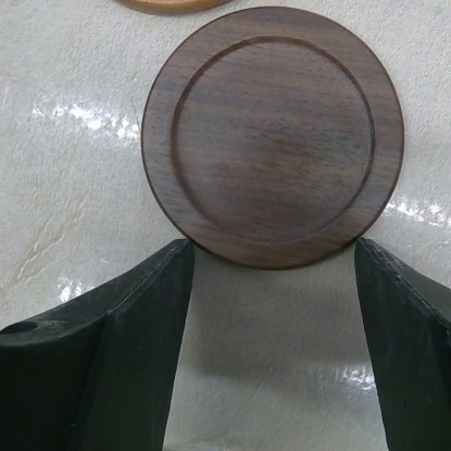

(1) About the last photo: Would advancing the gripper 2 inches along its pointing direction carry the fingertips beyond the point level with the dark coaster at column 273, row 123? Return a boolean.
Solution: True
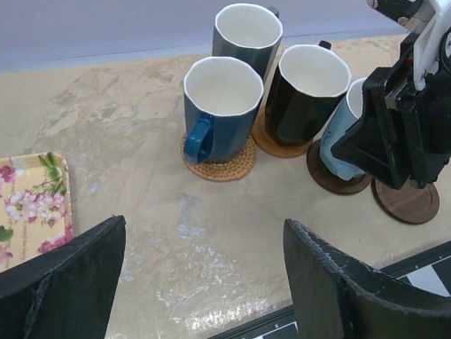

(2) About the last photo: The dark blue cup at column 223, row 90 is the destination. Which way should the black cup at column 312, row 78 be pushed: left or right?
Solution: left
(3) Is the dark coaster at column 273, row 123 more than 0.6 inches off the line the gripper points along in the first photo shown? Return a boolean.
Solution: True
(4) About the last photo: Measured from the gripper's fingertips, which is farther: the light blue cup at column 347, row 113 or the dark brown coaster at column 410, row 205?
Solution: dark brown coaster
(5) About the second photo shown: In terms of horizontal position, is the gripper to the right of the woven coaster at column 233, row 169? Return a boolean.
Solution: False
